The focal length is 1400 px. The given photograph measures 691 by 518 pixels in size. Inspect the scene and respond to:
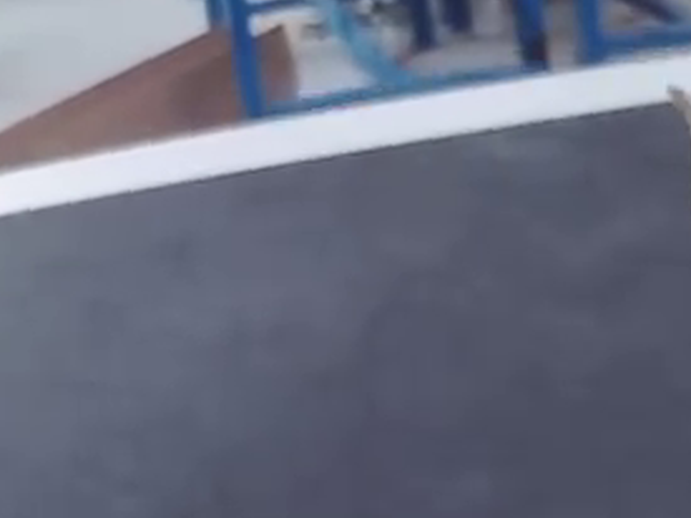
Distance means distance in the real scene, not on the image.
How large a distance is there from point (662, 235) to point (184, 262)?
0.286m

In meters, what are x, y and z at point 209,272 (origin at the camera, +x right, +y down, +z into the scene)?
(-0.080, 0.008, 0.818)

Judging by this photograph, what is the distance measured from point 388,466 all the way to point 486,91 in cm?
60.7

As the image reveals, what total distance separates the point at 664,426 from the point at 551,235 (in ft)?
0.785

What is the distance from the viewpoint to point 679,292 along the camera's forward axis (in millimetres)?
711

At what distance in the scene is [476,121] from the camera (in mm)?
1056

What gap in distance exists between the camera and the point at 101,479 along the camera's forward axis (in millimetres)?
601

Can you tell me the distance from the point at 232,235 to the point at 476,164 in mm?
184

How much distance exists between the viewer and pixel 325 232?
86.0 cm

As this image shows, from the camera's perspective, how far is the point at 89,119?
9.745 ft

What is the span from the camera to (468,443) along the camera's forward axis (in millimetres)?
593

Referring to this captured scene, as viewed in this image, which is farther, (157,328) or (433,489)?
(157,328)

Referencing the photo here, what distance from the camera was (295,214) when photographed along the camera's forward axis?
0.894m

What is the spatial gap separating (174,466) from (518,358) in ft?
0.575

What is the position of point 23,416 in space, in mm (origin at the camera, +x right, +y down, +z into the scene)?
(-159, 77, 670)

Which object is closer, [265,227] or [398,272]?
[398,272]

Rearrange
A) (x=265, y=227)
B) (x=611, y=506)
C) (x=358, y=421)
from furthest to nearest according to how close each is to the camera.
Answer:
(x=265, y=227), (x=358, y=421), (x=611, y=506)

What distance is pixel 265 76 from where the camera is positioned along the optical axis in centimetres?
341.1

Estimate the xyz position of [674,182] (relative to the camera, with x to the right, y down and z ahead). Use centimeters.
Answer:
(21.1, -5.0, 87.1)

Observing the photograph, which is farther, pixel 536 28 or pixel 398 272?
pixel 536 28

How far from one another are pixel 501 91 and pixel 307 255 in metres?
0.366

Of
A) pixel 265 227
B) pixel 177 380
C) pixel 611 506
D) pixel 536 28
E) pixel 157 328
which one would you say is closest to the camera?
pixel 611 506

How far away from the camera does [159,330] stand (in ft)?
2.455
